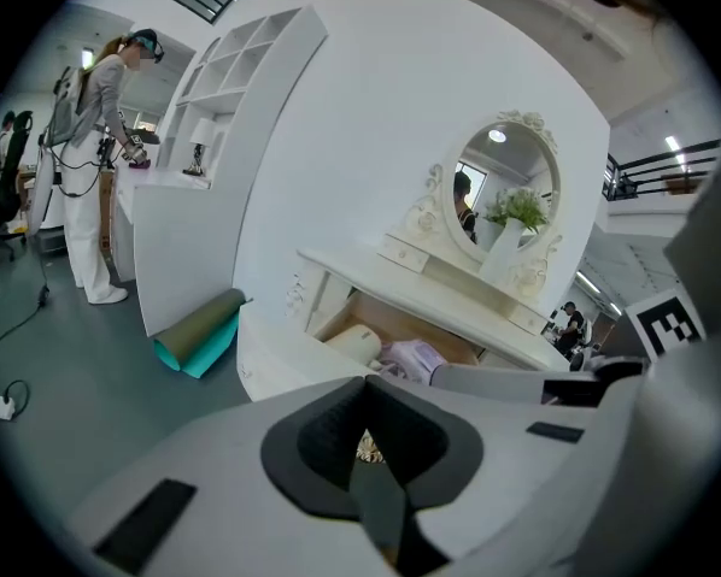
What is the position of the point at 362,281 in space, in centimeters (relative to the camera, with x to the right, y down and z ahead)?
(0.3, -1.4, 34.8)

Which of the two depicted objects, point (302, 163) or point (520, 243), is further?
point (302, 163)

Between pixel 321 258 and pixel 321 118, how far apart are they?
0.80 metres

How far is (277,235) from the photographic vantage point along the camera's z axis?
0.86 m

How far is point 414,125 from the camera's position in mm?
559

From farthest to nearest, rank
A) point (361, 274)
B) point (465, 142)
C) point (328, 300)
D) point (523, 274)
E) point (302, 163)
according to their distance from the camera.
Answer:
point (302, 163) → point (523, 274) → point (465, 142) → point (328, 300) → point (361, 274)

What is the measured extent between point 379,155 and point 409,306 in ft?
2.12

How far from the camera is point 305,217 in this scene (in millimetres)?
790

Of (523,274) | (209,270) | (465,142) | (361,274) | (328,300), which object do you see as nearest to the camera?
(361,274)

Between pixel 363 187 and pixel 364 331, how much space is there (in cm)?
62.2

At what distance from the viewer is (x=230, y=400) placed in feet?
2.04

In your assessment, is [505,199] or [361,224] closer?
[505,199]

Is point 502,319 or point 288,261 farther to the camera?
point 288,261

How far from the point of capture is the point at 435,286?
1.900 ft

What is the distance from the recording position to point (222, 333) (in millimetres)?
830

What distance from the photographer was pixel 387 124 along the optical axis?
58.6 centimetres

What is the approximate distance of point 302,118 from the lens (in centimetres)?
67.3

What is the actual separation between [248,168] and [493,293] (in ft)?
4.19

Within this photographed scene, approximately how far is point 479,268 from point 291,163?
971mm

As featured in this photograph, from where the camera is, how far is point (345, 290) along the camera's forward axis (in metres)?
0.42

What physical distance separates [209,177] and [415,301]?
105.9 cm

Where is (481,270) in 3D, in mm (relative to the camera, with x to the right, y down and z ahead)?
(428, -61, 571)

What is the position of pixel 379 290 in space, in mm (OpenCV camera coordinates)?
(35, 5, 340)
